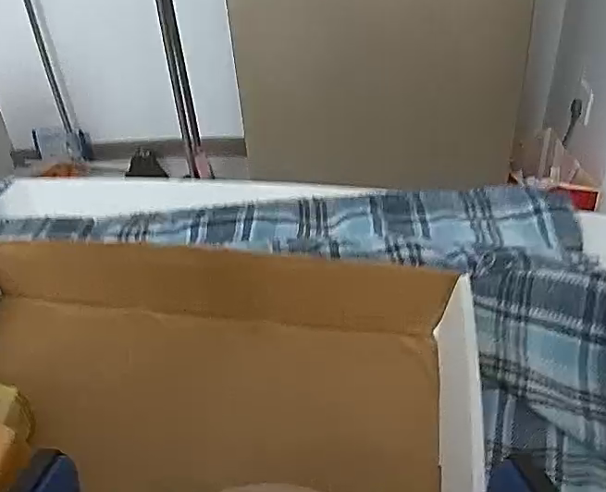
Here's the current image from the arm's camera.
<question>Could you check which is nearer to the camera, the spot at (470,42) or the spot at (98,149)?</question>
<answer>the spot at (470,42)</answer>
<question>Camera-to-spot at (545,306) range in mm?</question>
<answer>251 mm</answer>
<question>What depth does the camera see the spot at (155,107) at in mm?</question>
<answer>1628 mm</answer>
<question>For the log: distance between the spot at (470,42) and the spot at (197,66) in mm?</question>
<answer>859 mm</answer>
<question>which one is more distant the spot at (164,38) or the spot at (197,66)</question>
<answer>the spot at (197,66)</answer>
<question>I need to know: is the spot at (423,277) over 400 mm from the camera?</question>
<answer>nope</answer>
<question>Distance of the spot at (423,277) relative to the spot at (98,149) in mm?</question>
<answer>1702 mm</answer>
